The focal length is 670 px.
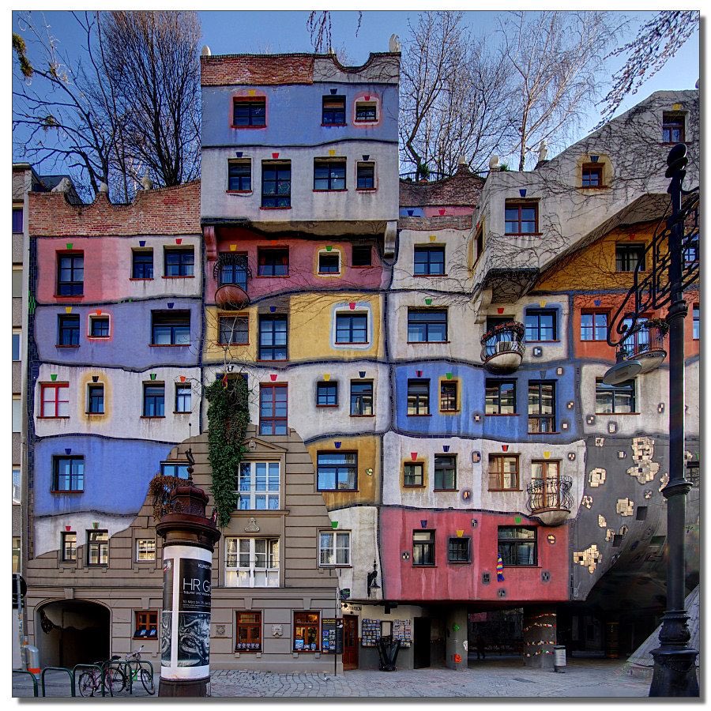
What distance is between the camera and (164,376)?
13.0 metres

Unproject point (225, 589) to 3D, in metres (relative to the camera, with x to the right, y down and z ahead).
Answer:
(-2.44, 4.39, 12.58)

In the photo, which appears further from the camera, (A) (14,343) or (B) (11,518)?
(A) (14,343)

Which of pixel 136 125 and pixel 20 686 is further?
pixel 136 125

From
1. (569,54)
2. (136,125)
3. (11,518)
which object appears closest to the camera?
(11,518)

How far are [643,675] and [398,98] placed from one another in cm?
1069

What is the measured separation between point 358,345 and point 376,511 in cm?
321

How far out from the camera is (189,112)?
13.3 metres

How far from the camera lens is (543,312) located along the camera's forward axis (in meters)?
13.4

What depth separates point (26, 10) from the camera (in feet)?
30.0

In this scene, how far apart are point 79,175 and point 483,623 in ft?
49.2

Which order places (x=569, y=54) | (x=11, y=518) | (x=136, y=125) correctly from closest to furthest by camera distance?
(x=11, y=518), (x=569, y=54), (x=136, y=125)

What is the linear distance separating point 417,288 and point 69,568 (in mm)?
8471

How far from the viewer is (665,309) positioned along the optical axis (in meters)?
12.8

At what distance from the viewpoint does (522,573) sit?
502 inches

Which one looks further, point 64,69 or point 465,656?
point 465,656

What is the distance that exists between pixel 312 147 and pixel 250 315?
3519 millimetres

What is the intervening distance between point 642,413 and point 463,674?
5.91m

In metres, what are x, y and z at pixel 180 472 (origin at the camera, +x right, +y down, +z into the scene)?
(-3.35, 2.25, 12.85)

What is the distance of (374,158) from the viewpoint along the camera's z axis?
42.9ft

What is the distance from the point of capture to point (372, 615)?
13.3 m

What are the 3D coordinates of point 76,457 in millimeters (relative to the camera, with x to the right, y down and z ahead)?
(-5324, 1950, 12789)

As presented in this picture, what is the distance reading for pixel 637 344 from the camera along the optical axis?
40.2 feet
